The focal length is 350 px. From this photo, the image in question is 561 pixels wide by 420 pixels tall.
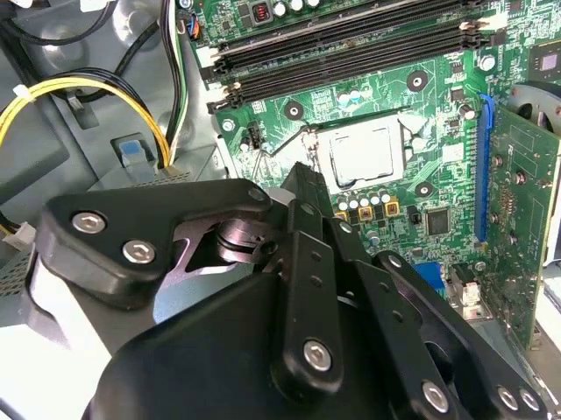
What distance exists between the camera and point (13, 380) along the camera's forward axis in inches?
5.54

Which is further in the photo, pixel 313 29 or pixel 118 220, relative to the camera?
pixel 313 29

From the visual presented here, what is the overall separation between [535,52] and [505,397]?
0.648 feet

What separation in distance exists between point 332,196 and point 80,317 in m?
0.200

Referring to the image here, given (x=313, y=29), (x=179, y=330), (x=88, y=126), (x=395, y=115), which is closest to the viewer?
(x=179, y=330)

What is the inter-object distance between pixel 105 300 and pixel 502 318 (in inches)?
10.49

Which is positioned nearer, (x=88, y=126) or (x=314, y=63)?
(x=314, y=63)

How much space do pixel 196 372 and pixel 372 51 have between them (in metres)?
0.193

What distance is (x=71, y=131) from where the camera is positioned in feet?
0.815

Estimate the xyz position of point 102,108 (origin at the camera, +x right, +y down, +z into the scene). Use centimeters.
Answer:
(-12.2, -6.9, 23.6)

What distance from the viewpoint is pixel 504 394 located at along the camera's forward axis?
8.0 cm

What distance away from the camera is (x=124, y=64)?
0.216m

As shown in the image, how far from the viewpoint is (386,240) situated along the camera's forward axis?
26.7 cm

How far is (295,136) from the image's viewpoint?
0.228m

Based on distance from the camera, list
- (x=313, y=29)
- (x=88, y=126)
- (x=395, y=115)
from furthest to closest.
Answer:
(x=88, y=126)
(x=395, y=115)
(x=313, y=29)

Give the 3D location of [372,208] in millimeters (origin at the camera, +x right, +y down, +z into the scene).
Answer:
(68, 0, 253)

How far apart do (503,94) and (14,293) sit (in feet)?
0.898

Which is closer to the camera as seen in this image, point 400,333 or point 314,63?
point 400,333

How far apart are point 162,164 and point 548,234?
0.733 feet

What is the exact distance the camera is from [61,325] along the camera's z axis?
0.242 ft

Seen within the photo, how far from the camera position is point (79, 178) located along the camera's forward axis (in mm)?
252

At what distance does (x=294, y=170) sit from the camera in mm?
158

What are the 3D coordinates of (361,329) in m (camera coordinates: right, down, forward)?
(0.020, 0.030, 0.084)
